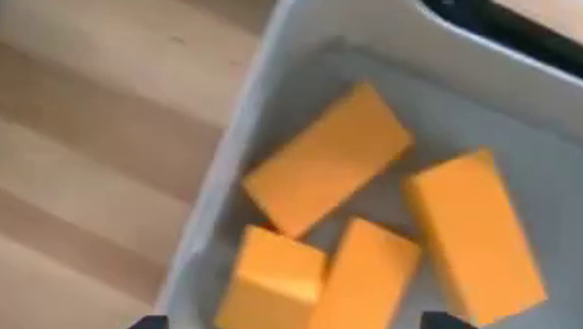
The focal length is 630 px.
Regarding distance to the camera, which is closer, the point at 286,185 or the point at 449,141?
the point at 286,185

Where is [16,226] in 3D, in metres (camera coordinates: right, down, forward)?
(-0.115, 0.026, 0.254)

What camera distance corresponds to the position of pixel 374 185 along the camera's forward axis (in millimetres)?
266

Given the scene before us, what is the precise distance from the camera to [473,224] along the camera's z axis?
23.4cm

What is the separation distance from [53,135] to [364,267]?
0.138 metres

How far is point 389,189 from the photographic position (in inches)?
10.48

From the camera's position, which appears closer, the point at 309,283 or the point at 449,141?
the point at 309,283

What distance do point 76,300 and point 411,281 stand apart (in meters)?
0.142

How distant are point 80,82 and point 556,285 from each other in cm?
21.5

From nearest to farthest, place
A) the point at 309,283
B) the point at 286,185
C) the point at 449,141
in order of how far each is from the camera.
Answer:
the point at 309,283
the point at 286,185
the point at 449,141

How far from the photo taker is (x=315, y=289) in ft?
0.725

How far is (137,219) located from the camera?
260 mm

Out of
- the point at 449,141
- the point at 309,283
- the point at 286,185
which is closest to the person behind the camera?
the point at 309,283

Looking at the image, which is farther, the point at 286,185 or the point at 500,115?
the point at 500,115

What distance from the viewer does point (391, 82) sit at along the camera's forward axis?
263mm

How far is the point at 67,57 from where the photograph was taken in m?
0.259

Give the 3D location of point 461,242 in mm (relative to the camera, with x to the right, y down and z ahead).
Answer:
(61, 29, 234)

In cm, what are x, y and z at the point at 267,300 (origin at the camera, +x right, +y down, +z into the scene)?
(-0.9, 4.8, 21.9)

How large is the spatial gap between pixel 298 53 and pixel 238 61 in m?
0.026

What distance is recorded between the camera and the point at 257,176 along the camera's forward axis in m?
0.242

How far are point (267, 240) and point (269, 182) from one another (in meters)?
0.023

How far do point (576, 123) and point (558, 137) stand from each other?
0.061 ft

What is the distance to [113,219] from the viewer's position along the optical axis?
259mm
